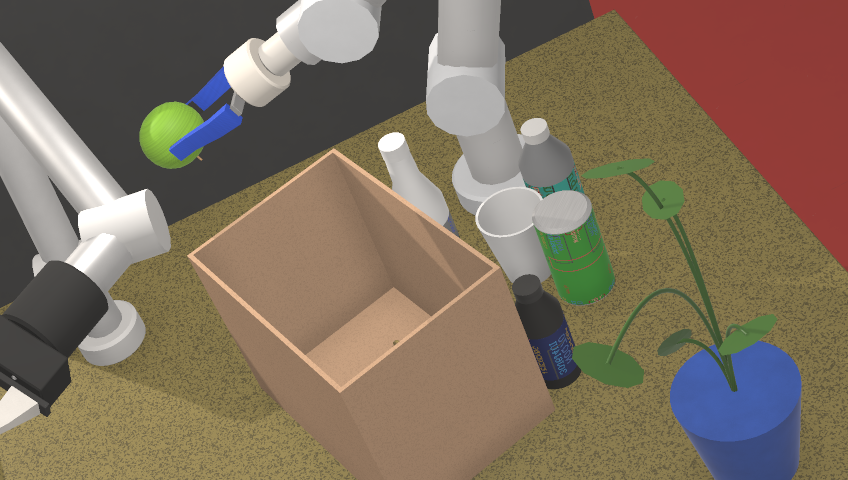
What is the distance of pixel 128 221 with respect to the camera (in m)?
1.60

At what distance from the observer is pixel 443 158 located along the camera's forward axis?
2.15 meters

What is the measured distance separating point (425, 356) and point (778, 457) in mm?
346

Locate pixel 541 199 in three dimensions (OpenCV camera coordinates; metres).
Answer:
(0.130, -0.045, 1.906)

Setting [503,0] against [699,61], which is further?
[699,61]

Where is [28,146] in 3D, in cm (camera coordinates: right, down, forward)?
(-39.4, -9.3, 170.8)

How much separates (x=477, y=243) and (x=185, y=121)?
0.37 m

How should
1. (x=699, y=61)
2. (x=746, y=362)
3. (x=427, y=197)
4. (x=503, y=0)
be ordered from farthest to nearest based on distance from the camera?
(x=699, y=61), (x=503, y=0), (x=427, y=197), (x=746, y=362)

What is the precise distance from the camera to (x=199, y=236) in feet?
7.19

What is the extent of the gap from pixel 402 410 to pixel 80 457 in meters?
0.49

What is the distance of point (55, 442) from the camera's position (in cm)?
200.2

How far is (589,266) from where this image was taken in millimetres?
1860

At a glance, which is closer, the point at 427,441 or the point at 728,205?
the point at 427,441

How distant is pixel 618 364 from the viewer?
4.339 feet

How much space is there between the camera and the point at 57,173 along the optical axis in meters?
1.67

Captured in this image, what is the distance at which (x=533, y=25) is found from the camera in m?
2.43

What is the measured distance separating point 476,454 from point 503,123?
42.3 centimetres
